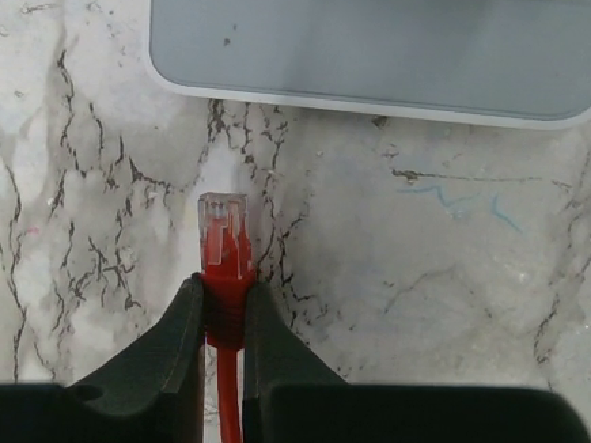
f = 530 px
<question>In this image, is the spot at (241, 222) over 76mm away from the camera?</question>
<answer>yes</answer>
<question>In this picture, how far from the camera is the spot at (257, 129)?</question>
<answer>around 14.8cm</answer>
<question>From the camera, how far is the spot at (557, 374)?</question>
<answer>around 15.0cm</answer>
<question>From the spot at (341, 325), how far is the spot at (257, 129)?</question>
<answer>around 6.2cm</answer>
